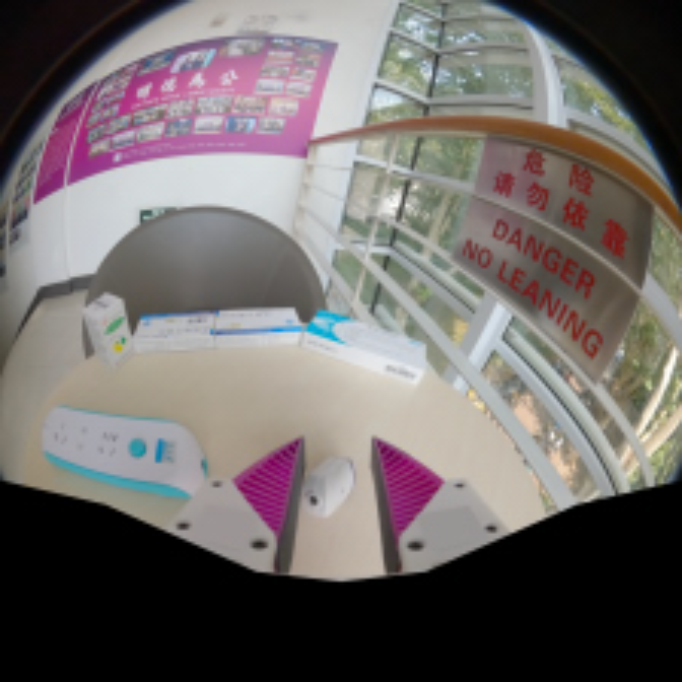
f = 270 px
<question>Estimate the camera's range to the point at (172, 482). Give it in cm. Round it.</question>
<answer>Estimated at 14 cm.</answer>
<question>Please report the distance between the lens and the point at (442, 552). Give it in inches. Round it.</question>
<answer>Approximately 2 in.</answer>
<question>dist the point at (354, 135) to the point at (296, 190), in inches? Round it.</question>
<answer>Just about 39 in.</answer>
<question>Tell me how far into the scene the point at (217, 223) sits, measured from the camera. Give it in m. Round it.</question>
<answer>It's about 0.78 m away.</answer>
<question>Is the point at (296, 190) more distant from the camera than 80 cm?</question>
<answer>Yes.</answer>
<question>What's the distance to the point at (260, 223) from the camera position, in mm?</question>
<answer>About 826 mm.</answer>
